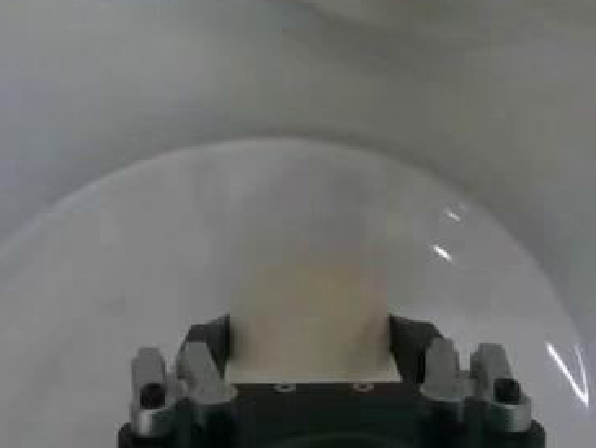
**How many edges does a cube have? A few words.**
Twelve edges

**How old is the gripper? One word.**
Unknown

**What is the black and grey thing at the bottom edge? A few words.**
A gripper with two jaws

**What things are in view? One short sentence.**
A black and grey gripper holds a blurry cream-coloured object over a round, shiny white surface.

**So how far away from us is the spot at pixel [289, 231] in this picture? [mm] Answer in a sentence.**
The range from the camera to the spot at pixel [289, 231] is 227 mm.

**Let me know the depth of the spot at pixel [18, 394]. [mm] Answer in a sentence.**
The camera sees the spot at pixel [18, 394] at a depth of 208 mm.

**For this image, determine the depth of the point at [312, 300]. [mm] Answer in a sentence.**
The distance between the camera and the point at [312, 300] comes out to 230 mm.

